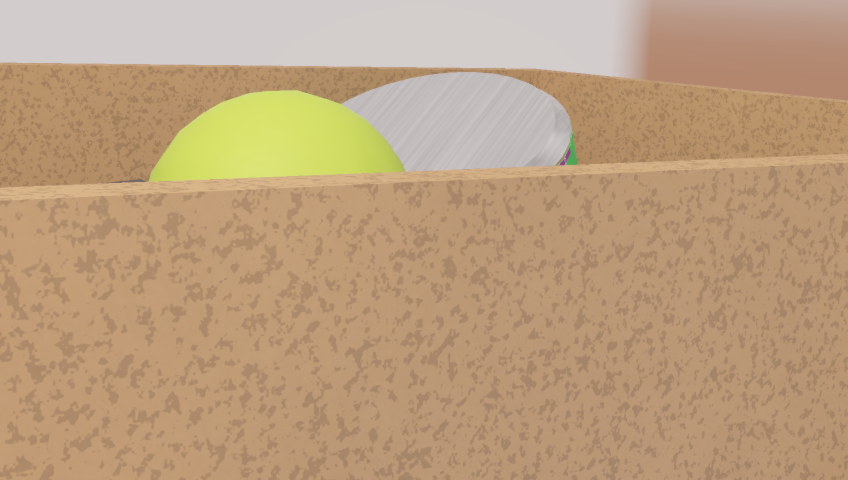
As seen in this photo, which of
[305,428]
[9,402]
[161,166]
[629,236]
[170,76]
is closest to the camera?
[9,402]

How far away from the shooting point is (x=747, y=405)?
262mm

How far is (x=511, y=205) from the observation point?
0.732 feet

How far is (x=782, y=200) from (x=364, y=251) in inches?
3.35

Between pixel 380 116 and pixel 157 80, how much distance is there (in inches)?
2.65

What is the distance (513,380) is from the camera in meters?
0.229

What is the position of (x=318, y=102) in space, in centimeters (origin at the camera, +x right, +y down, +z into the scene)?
(-2.2, -2.9, 33.2)

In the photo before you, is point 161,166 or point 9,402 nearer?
point 9,402

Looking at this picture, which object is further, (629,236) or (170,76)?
(170,76)

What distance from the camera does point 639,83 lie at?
0.512m

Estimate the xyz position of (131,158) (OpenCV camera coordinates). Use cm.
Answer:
(-8.7, -2.4, 46.2)

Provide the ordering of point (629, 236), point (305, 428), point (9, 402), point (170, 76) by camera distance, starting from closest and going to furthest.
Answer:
point (9, 402), point (305, 428), point (629, 236), point (170, 76)

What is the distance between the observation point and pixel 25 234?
0.586 feet

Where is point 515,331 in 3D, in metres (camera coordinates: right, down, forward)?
(0.013, 0.013, 0.227)

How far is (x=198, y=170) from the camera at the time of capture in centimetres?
31.8

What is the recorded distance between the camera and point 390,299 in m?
0.212

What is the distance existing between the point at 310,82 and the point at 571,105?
0.096 metres

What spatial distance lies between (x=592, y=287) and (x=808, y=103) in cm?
24.3

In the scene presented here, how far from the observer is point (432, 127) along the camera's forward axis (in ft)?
1.471

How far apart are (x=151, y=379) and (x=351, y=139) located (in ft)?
0.462

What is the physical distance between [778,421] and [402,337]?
8.5 cm

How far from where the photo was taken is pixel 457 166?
16.80 inches

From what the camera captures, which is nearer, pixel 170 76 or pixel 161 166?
pixel 161 166
